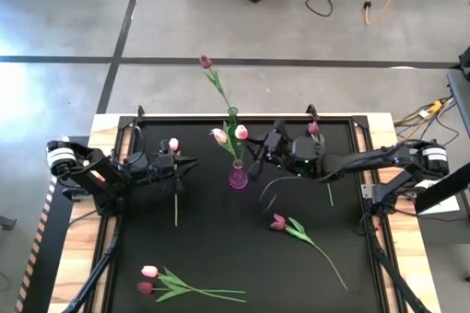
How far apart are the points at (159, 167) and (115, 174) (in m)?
0.135
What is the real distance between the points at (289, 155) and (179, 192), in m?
0.369
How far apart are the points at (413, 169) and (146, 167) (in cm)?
70.6
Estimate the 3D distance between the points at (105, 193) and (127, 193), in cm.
6.4
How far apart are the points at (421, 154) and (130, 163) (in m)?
0.770
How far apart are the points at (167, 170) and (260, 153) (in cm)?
30.0
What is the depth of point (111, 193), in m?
0.899
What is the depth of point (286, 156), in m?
0.773
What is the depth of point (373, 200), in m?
0.915
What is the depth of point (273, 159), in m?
0.737
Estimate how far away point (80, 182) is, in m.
0.784
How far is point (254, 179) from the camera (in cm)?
78.7
